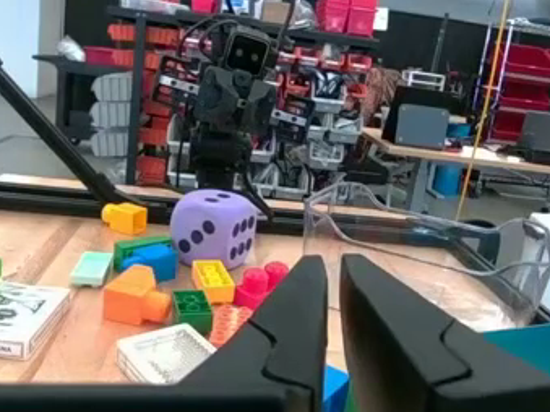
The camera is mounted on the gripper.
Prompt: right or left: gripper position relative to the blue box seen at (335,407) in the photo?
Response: left

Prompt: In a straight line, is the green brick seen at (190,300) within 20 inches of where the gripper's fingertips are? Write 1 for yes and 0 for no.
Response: 1

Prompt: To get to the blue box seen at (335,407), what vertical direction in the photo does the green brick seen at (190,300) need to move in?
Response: down

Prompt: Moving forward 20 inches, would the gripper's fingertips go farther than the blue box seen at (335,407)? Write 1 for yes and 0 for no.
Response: 1

